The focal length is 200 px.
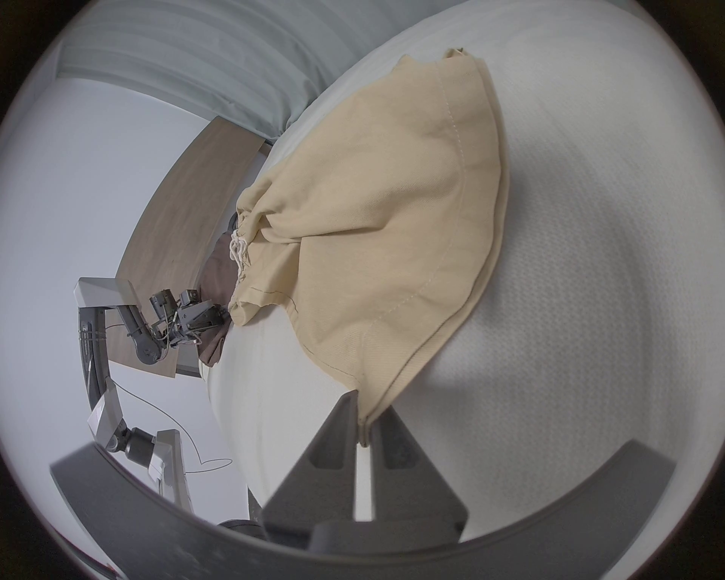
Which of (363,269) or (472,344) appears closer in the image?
(472,344)

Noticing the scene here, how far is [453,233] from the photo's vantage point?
80mm

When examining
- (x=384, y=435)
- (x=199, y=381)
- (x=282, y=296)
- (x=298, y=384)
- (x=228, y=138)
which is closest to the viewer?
(x=384, y=435)

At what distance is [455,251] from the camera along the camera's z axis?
0.078m

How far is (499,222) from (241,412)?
1.042 feet

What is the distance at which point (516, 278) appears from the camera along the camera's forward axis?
62 mm

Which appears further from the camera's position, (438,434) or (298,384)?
(298,384)

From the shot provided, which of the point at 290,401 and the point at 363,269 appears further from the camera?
the point at 290,401

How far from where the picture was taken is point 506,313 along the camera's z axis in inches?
2.42

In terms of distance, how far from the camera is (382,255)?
10.6 cm

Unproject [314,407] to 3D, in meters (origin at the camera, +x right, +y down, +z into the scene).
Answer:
(-0.032, 0.079, 0.119)

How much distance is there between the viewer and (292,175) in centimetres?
12.2

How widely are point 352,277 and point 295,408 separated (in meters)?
0.110

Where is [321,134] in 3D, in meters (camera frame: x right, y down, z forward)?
(-0.026, -0.100, 0.103)

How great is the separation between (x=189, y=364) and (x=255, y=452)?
0.908 meters

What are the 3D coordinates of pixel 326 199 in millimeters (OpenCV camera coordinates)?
(-23, -60, 120)

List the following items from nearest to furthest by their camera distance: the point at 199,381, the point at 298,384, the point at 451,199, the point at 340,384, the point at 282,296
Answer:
the point at 451,199 → the point at 340,384 → the point at 298,384 → the point at 282,296 → the point at 199,381

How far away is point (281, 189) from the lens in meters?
0.131

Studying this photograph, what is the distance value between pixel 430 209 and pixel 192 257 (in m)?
1.078

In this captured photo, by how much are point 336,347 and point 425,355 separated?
51 mm

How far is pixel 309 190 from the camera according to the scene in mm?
125

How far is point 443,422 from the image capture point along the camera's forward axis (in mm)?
65

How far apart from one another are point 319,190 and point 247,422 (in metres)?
0.262
